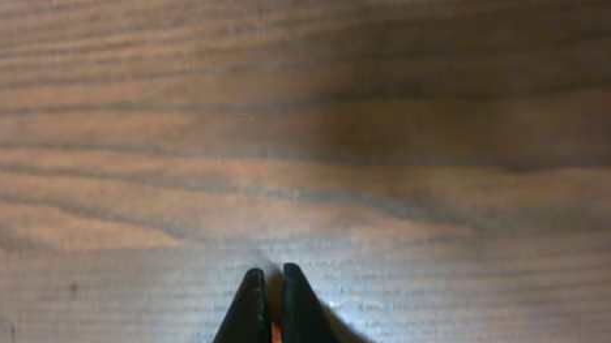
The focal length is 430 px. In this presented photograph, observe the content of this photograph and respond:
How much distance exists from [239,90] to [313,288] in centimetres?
8.3

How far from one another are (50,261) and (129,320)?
1.79 inches

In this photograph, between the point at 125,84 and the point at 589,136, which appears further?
the point at 125,84

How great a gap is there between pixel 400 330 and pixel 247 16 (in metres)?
0.134

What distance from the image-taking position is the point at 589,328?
0.508 ft

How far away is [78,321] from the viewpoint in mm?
178

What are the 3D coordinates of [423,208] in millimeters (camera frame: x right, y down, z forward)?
(42, 13, 160)

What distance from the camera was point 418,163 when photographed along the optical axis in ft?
0.525

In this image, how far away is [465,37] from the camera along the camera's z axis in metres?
0.157

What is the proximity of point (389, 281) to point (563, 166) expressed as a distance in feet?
0.237

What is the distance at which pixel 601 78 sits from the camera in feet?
0.500

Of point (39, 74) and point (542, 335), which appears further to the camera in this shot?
point (39, 74)

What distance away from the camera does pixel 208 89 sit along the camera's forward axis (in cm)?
16.9

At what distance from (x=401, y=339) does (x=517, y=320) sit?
40 millimetres

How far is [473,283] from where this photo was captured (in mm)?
159

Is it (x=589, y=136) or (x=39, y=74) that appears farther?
(x=39, y=74)

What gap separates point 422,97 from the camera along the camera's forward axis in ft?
0.523

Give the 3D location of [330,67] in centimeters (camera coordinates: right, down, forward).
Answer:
(0.9, -4.0, 16.3)

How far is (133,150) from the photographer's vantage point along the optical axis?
17.4 cm

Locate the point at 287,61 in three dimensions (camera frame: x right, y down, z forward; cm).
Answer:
(-0.7, -4.3, 16.5)
